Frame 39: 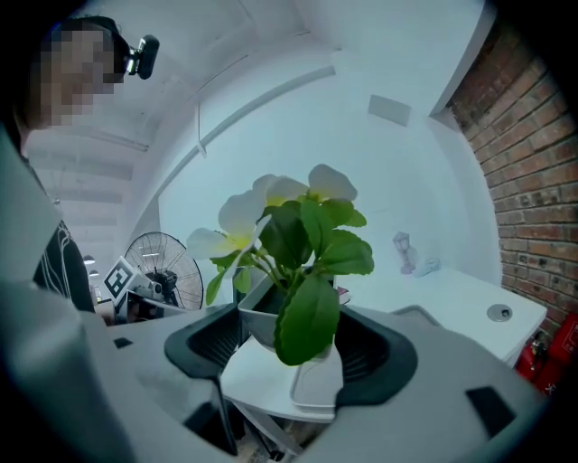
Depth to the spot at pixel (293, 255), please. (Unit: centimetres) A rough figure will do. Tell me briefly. Approximately 9 centimetres.
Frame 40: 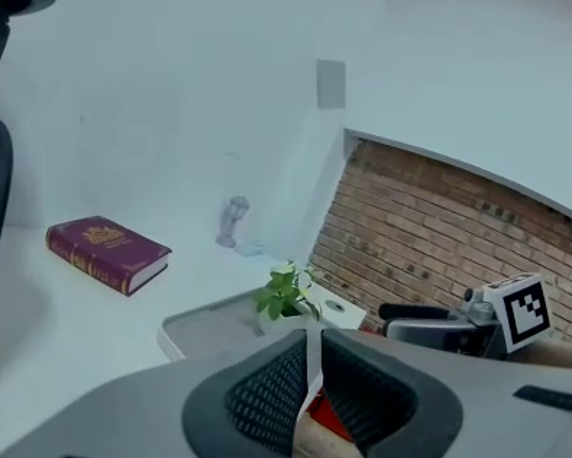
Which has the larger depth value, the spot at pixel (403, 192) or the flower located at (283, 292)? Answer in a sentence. The spot at pixel (403, 192) lies farther out.
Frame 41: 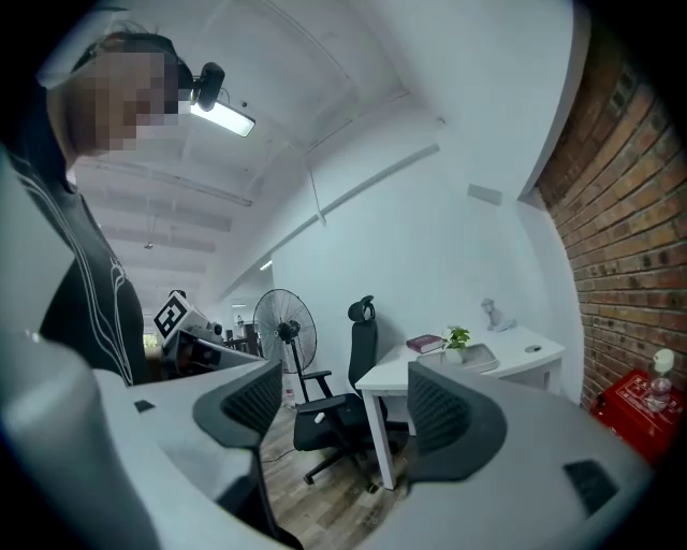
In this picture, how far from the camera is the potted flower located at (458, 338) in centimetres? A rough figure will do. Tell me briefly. About 50 centimetres.
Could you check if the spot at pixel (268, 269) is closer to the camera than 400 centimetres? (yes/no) Yes.
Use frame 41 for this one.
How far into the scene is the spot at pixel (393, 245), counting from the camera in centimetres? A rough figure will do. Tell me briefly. 117 centimetres, roughly.
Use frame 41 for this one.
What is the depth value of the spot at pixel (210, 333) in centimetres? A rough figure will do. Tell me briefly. Looks like 21 centimetres.
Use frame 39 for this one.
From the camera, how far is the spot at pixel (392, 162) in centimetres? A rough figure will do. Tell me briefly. 54 centimetres from the camera.
